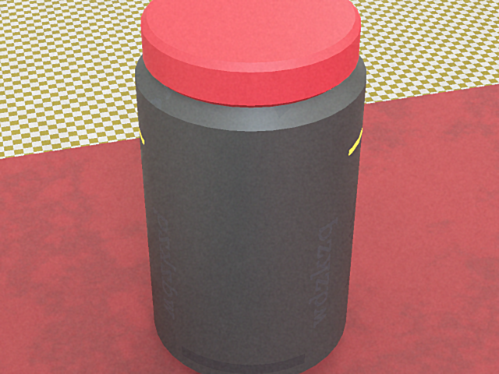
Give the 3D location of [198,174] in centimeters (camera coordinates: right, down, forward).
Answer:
(-1.6, -0.4, 29.2)

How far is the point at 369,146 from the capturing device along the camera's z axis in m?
0.477

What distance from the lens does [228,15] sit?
0.294 meters

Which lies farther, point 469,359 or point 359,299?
point 359,299

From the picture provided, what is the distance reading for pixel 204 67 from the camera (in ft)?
0.892

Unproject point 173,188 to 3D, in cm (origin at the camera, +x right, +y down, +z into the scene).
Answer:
(-2.4, 0.0, 30.1)

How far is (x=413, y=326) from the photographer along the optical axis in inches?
14.71

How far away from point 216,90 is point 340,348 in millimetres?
134

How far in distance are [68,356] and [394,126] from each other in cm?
21.7

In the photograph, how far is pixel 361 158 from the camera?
0.468 m

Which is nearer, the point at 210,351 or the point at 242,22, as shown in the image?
the point at 242,22

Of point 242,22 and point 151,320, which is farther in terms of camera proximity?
point 151,320

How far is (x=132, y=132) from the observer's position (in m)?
2.108

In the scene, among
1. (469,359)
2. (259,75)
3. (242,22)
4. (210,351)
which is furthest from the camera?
(469,359)

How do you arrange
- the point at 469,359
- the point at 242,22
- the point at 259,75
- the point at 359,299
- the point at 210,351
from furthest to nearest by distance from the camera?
the point at 359,299
the point at 469,359
the point at 210,351
the point at 242,22
the point at 259,75

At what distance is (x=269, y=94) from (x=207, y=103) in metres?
0.020

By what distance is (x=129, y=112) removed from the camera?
2.177m

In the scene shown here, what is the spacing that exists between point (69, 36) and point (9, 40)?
6.07 inches

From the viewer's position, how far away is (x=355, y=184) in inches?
12.58

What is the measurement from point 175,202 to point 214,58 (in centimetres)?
5.5

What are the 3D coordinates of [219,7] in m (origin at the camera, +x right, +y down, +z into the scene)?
(-0.009, -0.057, 0.299)

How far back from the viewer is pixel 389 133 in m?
0.486

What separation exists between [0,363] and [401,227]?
0.182 meters
